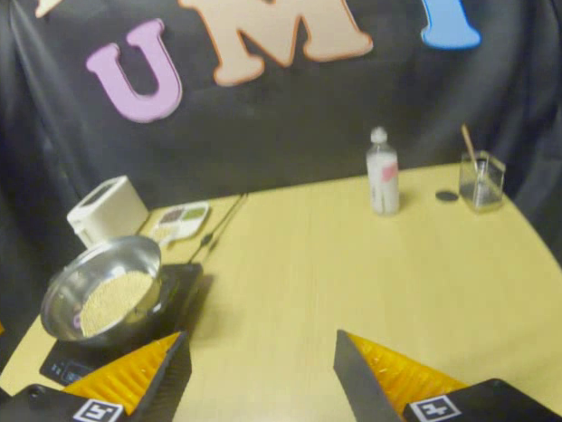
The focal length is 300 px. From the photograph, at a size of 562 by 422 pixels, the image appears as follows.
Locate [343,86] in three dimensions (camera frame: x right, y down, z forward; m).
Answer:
(0.143, -0.317, 0.589)

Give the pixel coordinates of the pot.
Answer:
(103,295)

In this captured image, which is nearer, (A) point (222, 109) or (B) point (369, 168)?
(B) point (369, 168)

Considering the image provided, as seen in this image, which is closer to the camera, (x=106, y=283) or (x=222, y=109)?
(x=106, y=283)

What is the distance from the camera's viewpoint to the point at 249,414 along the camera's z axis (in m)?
0.290

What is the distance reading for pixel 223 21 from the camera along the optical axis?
1.680 feet

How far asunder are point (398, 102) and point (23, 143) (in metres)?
1.101

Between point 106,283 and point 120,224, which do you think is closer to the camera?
point 106,283

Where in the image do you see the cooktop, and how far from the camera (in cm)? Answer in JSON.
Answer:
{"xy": [176, 292], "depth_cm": 44.8}

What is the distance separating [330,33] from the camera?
20.08 inches

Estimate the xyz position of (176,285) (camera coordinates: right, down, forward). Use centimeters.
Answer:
(-18.0, 14.5, 46.0)

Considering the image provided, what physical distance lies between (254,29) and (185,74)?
8.12 inches

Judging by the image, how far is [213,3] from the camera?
1.586 feet

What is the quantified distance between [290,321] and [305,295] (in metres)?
0.059

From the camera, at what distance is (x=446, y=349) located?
303mm

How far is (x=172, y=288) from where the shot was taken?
438mm

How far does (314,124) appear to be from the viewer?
65.8 cm

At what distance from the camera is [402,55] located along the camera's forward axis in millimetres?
518

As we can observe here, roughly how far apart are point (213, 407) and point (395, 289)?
1.118 feet
